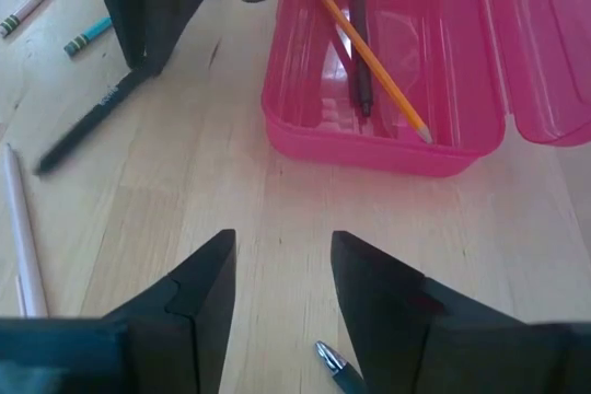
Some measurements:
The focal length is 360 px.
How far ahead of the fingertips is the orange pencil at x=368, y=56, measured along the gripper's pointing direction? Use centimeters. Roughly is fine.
18 centimeters
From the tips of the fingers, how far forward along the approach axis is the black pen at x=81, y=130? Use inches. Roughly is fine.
6 inches
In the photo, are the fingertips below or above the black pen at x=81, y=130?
below
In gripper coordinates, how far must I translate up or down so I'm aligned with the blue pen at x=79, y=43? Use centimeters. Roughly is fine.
7 centimeters up
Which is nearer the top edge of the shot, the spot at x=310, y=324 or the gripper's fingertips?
the gripper's fingertips
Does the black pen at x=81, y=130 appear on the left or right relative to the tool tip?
left
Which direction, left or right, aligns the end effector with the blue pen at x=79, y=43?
left
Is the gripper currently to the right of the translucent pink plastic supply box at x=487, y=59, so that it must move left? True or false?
false
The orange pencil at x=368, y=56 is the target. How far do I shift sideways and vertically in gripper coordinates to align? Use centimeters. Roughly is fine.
7 centimeters to the right and 6 centimeters up
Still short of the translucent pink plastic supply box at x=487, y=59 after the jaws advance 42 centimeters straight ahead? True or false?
false
